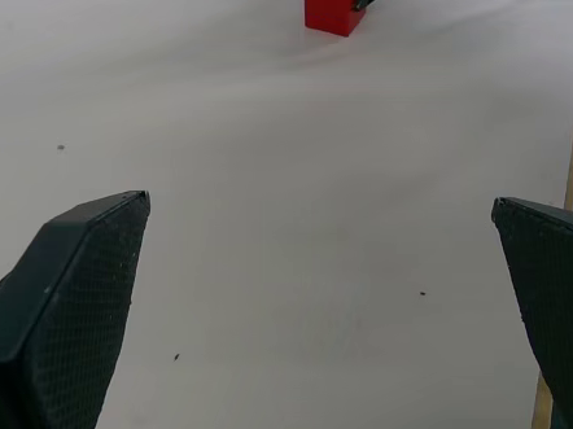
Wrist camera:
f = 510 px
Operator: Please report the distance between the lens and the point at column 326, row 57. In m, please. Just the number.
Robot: 0.319
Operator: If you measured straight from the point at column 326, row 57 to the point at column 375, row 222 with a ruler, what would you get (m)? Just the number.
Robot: 0.142
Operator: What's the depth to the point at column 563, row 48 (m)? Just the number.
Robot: 0.319
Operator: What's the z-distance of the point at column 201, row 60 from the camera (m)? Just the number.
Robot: 0.324
